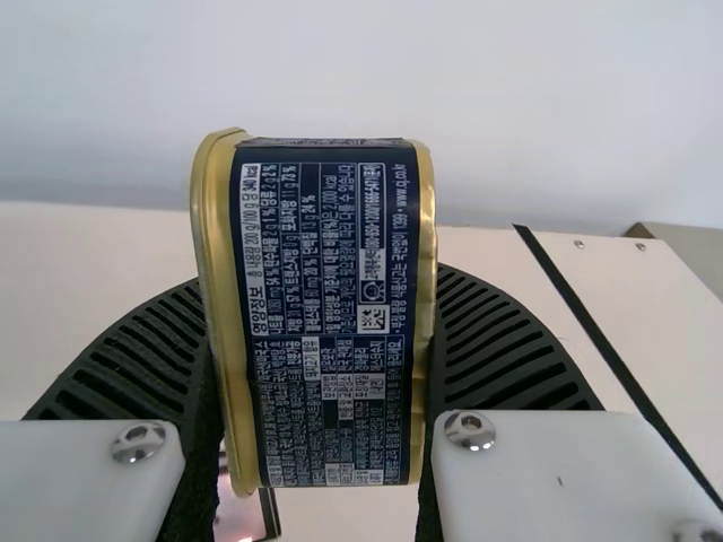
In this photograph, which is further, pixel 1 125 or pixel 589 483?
pixel 1 125

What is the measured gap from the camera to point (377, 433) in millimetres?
102

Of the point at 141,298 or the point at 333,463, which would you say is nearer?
the point at 333,463

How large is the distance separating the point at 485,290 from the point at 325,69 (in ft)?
1.007

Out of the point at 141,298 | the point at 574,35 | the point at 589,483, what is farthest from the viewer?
the point at 574,35

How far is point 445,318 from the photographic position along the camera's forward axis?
10.2cm

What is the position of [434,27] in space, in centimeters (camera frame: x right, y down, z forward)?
(6.1, -19.7, 36.5)

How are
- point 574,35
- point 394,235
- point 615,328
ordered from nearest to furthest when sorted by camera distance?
point 394,235, point 574,35, point 615,328

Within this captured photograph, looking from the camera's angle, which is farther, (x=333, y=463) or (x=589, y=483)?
(x=333, y=463)

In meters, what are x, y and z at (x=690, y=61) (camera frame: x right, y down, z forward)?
(0.363, -0.223, 0.481)

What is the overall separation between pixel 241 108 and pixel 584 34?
12.80 inches

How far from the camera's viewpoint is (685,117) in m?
0.551

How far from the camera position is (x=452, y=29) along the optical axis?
14.60 inches

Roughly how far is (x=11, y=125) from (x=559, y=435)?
392 mm

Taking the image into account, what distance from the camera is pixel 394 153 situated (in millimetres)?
88

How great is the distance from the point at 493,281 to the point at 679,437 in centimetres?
22.4

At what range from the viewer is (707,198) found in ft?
2.412

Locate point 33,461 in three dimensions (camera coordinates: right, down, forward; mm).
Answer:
(-48, 29, 63)

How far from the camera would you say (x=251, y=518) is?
0.782 feet

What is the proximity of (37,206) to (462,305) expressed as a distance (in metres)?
0.333

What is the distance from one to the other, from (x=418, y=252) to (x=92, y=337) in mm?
256

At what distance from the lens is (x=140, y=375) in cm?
8.5

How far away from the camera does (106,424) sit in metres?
0.069
